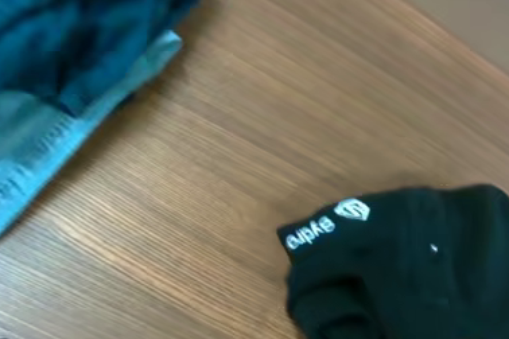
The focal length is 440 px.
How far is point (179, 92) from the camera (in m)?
0.350
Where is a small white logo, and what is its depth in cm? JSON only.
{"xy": [321, 226], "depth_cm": 33.4}
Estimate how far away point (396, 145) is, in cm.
39.8
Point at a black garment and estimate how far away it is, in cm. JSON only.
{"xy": [419, 273], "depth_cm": 33.5}
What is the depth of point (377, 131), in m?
0.396
